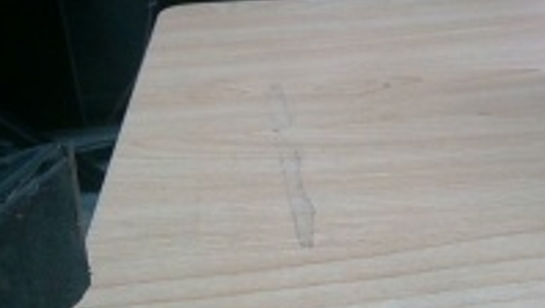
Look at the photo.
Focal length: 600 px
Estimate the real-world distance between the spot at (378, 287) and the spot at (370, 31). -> 0.250 metres
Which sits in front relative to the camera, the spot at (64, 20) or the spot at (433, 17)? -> The spot at (433, 17)
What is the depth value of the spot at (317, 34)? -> 0.403 metres
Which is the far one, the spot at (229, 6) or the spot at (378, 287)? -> The spot at (229, 6)
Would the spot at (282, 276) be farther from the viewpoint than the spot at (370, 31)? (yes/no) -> No
